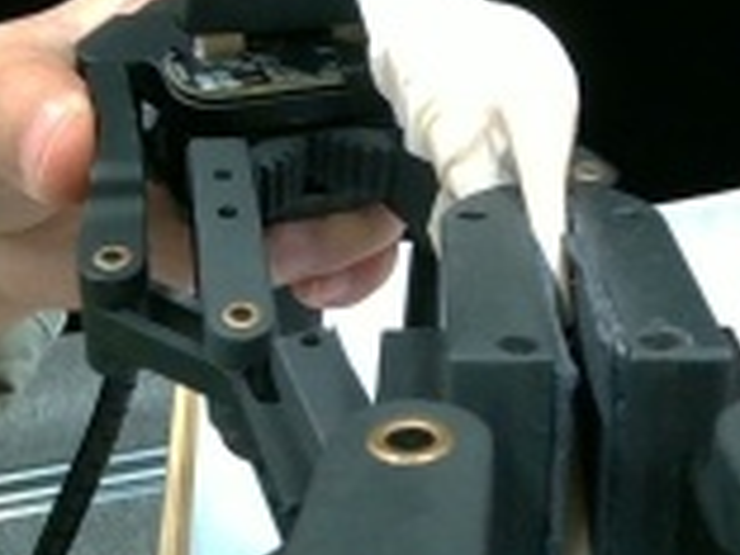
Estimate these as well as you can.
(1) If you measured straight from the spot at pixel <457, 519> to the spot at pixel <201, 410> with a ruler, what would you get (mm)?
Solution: 360
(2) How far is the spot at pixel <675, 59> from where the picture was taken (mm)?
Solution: 1064
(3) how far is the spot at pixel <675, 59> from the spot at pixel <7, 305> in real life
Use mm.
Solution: 913
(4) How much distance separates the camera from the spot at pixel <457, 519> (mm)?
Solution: 65
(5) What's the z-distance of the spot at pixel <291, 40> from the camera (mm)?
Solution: 196
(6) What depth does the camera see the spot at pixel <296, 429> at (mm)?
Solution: 144
